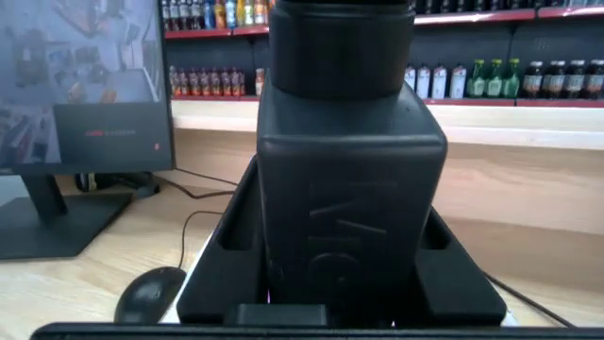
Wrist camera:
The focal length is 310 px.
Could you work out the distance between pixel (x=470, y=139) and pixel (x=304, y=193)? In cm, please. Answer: Just about 34.5 cm.
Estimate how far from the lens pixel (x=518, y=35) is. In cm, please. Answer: It's about 155.6 cm away.
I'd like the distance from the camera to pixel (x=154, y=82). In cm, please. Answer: Pixel (x=154, y=82) sits about 43.2 cm away.
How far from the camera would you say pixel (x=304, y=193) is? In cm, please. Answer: Around 5.8 cm.
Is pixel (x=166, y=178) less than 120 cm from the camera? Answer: Yes
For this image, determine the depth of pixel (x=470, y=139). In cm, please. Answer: Its depth is about 34.2 cm.
